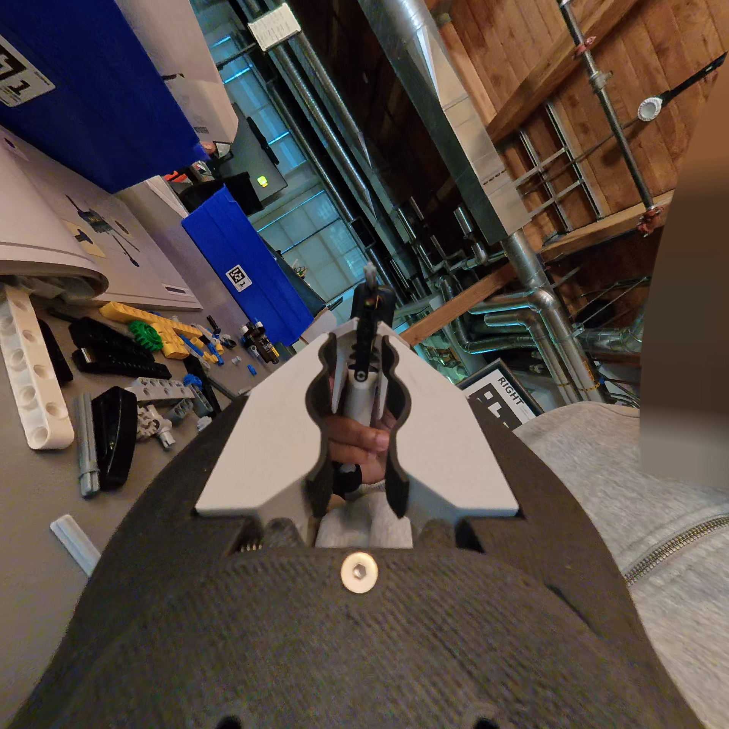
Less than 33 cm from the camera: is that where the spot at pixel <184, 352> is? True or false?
true
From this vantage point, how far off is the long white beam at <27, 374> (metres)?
0.101 m
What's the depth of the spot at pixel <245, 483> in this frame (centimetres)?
6.8 cm
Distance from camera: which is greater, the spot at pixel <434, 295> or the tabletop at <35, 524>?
the spot at pixel <434, 295>
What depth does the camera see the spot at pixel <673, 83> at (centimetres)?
186.9 cm
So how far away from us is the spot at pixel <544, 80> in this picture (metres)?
2.127 m
